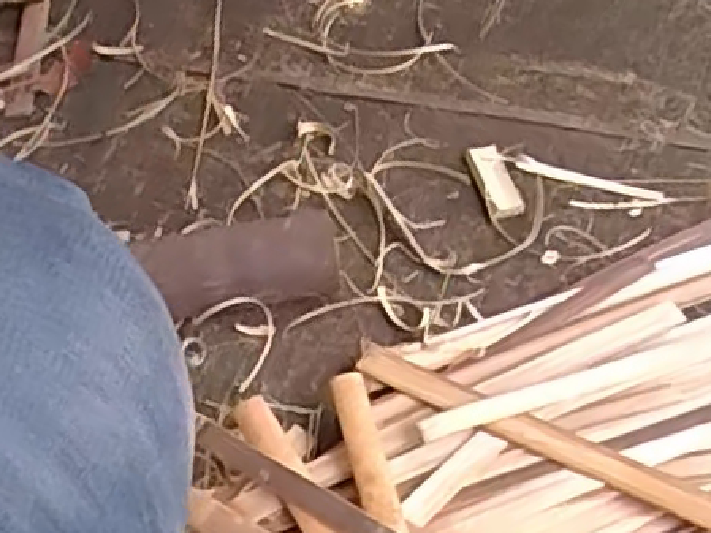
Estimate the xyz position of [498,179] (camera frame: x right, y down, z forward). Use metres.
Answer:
(0.119, -0.072, 0.796)

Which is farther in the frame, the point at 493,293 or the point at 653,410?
the point at 493,293

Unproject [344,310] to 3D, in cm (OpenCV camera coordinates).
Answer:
(-0.8, 3.3, 72.4)

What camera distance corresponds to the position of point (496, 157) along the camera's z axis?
0.80 metres

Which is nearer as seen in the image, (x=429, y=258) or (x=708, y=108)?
(x=429, y=258)

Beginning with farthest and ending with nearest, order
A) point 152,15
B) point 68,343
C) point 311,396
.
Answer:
1. point 152,15
2. point 311,396
3. point 68,343

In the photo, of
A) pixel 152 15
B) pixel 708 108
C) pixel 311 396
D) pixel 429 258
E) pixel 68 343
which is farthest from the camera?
pixel 152 15

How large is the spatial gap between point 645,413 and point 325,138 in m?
0.36

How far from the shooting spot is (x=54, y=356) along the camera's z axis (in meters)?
0.19

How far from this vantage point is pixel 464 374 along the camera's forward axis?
0.67 metres

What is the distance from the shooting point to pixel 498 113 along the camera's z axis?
2.795 feet

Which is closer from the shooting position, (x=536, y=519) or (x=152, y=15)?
(x=536, y=519)

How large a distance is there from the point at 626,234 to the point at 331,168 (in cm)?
24.8

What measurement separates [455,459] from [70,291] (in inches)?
17.99

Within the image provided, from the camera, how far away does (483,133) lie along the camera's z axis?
82.7cm

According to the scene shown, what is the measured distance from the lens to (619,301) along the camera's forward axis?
0.71 meters

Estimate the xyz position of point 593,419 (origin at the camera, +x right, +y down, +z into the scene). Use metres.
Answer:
(0.158, 0.102, 0.638)

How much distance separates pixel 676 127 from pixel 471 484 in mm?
394

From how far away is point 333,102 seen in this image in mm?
860

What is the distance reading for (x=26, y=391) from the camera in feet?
0.60

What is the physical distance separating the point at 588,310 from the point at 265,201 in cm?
27.3

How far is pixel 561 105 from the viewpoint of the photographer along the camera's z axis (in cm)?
85.4
